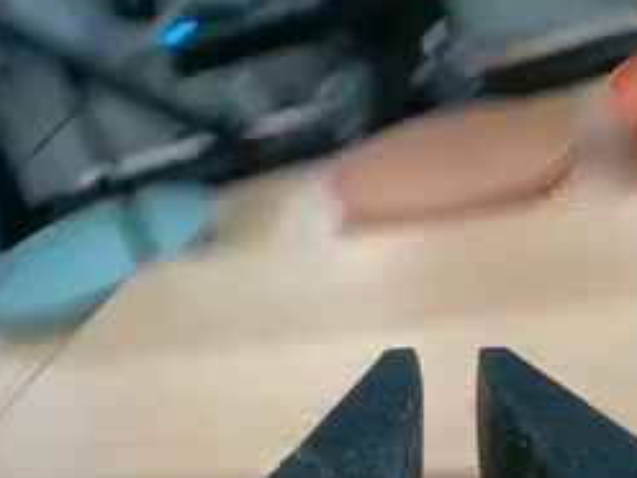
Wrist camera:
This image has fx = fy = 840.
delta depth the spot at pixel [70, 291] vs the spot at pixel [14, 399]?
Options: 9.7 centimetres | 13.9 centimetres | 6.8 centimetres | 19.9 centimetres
19.9 centimetres

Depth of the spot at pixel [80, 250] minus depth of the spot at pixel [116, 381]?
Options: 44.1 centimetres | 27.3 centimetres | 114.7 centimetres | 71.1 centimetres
27.3 centimetres

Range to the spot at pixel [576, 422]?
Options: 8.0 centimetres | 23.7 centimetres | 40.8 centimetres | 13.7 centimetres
8.0 centimetres

